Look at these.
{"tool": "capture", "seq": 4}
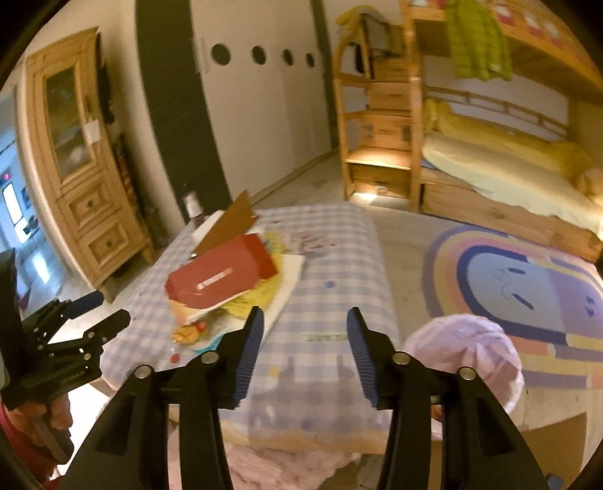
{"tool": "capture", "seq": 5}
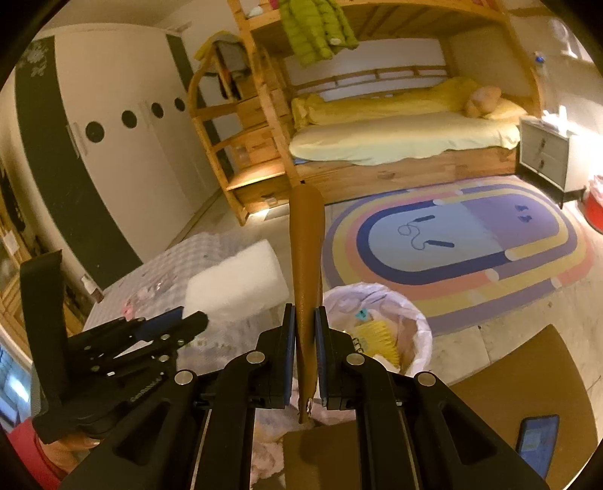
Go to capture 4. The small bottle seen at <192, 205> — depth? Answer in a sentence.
The distance from the camera to the small bottle seen at <192, 205> is 19.4 in.
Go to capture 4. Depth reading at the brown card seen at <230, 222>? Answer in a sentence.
The z-distance from the camera to the brown card seen at <230, 222> is 13.2 in.
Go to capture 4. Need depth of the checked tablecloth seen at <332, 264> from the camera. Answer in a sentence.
The checked tablecloth seen at <332, 264> lies at roughly 14.3 in from the camera.
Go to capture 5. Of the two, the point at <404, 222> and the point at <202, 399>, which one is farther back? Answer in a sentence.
Seen from the camera, of the point at <404, 222> and the point at <202, 399> the further one is the point at <404, 222>.
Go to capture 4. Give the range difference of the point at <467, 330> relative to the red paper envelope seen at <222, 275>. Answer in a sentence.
Relative to the camera, the point at <467, 330> is deeper than the red paper envelope seen at <222, 275> by 4.1 in.
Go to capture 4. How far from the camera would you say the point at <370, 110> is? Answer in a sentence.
The point at <370, 110> appears at a camera distance of 59.2 in.
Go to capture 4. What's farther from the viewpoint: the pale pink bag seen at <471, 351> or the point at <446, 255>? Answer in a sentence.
Of the pale pink bag seen at <471, 351> and the point at <446, 255>, the one sitting further away is the point at <446, 255>.
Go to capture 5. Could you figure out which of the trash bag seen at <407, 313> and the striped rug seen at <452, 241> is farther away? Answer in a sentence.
Given the trash bag seen at <407, 313> and the striped rug seen at <452, 241>, the farther one from the lens is the striped rug.
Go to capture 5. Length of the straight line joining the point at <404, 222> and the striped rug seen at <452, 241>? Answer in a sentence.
The point at <404, 222> and the striped rug seen at <452, 241> are 10.2 in apart.
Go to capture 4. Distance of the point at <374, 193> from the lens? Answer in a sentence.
The point at <374, 193> has a depth from the camera of 58.6 in.
